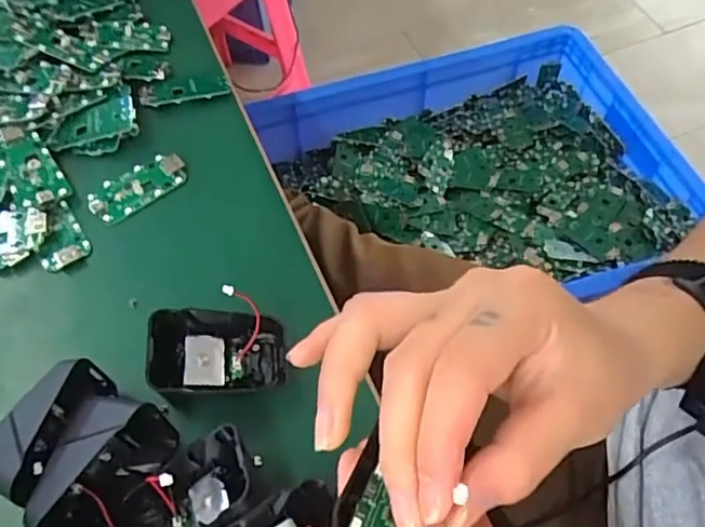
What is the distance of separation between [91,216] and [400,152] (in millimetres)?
538

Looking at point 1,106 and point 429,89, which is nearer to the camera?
point 1,106

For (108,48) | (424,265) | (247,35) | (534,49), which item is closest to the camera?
(108,48)

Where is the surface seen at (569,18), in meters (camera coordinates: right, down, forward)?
(0.597, -0.674, 1.690)

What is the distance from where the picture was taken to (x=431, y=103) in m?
0.873

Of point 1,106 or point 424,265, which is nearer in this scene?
point 1,106

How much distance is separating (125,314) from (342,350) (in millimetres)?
189

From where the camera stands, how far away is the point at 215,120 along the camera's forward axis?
1.431 ft

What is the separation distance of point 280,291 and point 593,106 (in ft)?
2.135

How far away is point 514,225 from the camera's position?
764 millimetres

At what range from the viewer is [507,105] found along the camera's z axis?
87.8cm

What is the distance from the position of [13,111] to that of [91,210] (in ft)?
0.306

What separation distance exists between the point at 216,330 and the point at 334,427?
0.463ft

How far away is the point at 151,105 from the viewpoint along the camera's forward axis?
43.9 cm

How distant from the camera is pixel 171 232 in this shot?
38.9 cm

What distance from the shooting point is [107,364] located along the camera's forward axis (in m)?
0.336

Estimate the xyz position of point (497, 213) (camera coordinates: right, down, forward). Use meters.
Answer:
(0.184, -0.063, 0.775)

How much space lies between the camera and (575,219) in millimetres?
741

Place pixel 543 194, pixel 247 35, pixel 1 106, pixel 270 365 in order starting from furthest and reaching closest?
1. pixel 247 35
2. pixel 543 194
3. pixel 1 106
4. pixel 270 365

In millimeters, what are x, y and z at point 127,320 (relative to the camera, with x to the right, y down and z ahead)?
(-129, 33, 352)

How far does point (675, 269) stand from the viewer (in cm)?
31.1

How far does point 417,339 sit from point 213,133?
274 mm

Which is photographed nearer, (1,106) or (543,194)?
(1,106)
